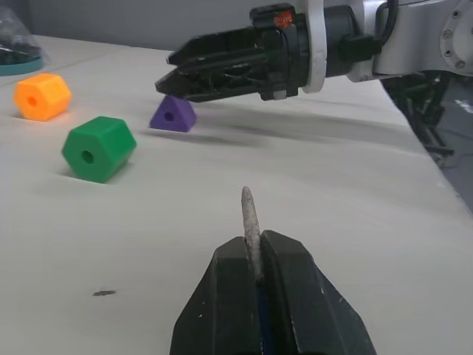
To grasp the green block at [97, 149], the gripper must open about 1.5in.
Of the two, the green block at [97, 149] and the purple block at [174, 115], the one nearest the camera is the green block.
Measured point to point, the purple block at [174, 115] and the green block at [97, 149] are 3.6in apart.
